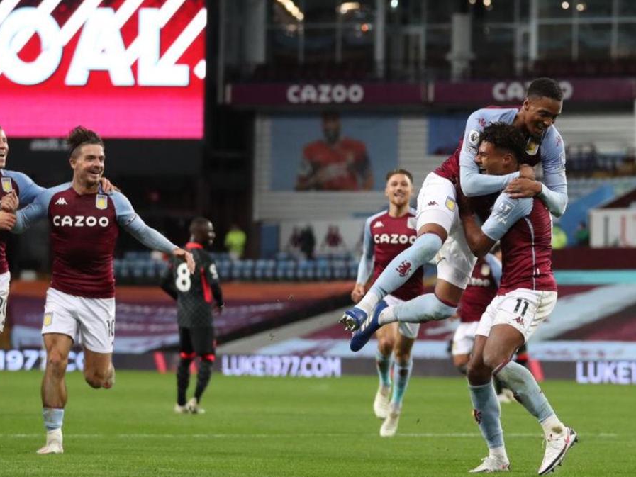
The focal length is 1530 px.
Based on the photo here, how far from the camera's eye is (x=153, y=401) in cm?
2071

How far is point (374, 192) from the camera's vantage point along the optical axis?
4949cm

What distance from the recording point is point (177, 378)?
1795 cm

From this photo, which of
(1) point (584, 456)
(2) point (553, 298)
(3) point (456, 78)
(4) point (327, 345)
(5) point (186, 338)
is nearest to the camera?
(2) point (553, 298)

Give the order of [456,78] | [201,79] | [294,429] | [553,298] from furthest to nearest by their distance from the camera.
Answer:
1. [456,78]
2. [201,79]
3. [294,429]
4. [553,298]

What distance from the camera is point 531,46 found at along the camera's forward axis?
49.8m

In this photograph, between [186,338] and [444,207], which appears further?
[186,338]

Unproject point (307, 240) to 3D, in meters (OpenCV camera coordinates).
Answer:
(-0.32, 0.06, 46.34)

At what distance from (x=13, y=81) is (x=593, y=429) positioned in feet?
51.8

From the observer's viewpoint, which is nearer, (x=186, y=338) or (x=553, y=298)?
(x=553, y=298)

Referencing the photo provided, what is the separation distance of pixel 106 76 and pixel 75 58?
78cm

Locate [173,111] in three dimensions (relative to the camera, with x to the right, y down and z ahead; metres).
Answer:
(-2.77, -2.43, 29.32)

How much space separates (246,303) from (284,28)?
16110 millimetres

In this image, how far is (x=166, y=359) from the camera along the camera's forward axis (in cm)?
3169

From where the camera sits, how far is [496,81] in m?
45.8

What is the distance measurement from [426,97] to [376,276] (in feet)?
106

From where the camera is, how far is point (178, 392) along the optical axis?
17.9 meters

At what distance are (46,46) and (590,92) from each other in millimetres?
22456

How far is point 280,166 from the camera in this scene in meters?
50.8

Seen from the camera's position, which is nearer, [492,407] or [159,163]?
[492,407]

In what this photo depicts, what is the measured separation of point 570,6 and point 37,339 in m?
22.4

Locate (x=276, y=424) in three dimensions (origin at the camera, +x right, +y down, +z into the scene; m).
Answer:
(-0.44, 1.99, 16.43)

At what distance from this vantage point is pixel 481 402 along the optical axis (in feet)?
34.5
